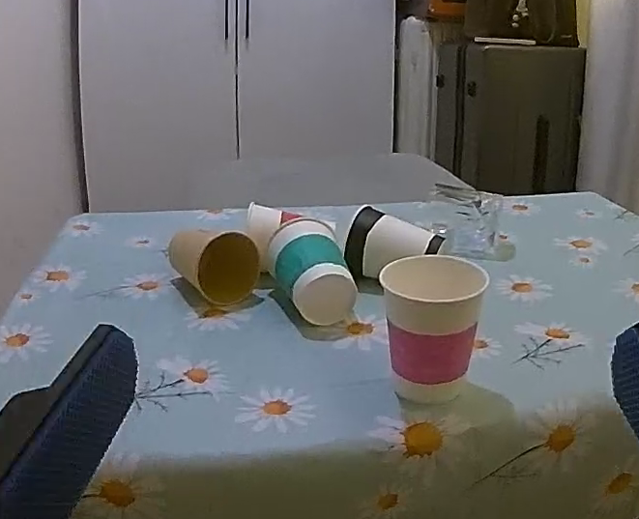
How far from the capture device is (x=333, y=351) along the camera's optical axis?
1.597 feet

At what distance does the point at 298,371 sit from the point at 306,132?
4.885 feet

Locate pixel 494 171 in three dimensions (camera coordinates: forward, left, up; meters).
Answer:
(1.458, -0.443, 0.218)

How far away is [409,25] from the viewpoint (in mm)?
1724

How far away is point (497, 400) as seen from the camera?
0.413 m

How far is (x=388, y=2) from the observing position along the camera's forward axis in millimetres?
1741

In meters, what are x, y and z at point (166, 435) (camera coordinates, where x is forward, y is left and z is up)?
(0.381, 0.103, -0.120)

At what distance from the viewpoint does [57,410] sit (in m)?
0.091

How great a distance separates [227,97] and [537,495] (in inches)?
63.14

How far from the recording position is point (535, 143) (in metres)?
1.436

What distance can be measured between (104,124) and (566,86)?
136.6 centimetres

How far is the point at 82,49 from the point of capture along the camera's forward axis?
165.9 centimetres

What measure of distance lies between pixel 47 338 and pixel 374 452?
0.300 meters

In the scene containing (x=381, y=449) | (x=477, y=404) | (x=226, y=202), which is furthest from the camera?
(x=226, y=202)

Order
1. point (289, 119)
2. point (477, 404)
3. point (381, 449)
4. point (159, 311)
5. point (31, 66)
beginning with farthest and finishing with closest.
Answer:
point (289, 119) > point (31, 66) > point (159, 311) > point (477, 404) > point (381, 449)

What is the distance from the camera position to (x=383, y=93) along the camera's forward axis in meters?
1.854

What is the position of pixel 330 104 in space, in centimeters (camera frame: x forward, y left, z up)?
(184.4, -3.1, 48.7)

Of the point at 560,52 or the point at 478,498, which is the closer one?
the point at 478,498

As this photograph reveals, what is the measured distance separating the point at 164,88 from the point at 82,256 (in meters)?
1.225

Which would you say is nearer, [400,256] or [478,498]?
[478,498]

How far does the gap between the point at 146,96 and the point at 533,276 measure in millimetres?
1469

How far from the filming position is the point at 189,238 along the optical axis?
0.572 meters

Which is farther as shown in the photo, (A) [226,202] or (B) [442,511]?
(A) [226,202]
